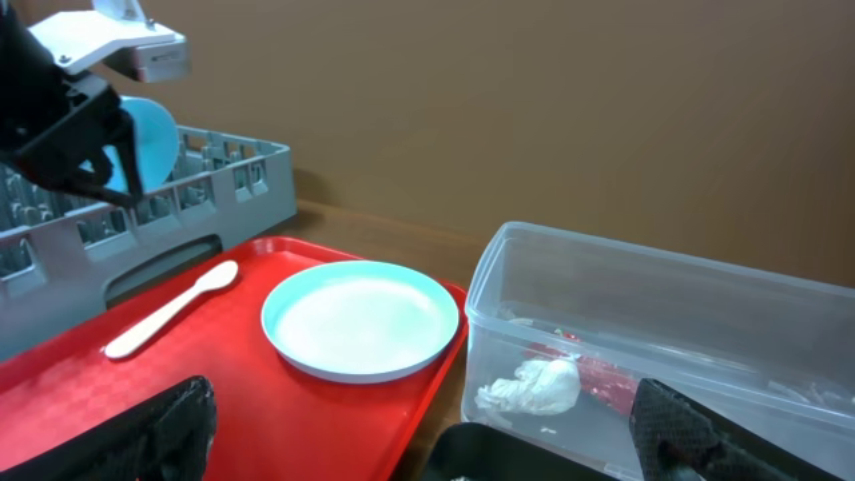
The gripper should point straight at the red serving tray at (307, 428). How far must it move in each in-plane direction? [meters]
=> 0.083m left / 0.177m down
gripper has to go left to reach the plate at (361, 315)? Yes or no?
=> yes
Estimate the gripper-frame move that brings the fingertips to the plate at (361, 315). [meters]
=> 0.064m left / 0.176m down / 0.286m forward
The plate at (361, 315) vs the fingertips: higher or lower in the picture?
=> higher
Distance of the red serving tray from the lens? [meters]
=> 0.305m
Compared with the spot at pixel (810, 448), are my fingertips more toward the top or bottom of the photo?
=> top
